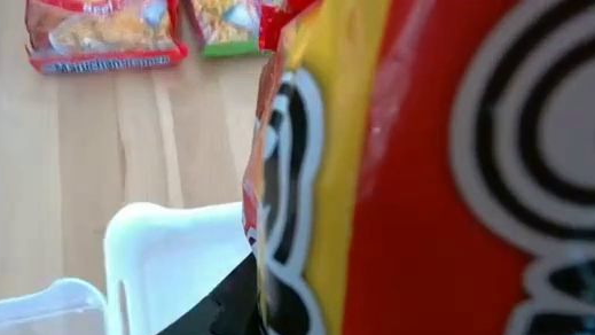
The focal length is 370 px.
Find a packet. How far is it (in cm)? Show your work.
Position in the image: (92, 34)
Opposite edges: (30, 36), (175, 36)
Span in pixels = 175 - 30 = 145 px
True span ≈ 11.1 cm
Depth = focal length * true span / span in pixels = 370 * 11.1 / 145 = 28.3 cm
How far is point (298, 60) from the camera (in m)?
0.061
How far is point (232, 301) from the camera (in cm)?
7.3
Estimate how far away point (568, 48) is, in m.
0.044
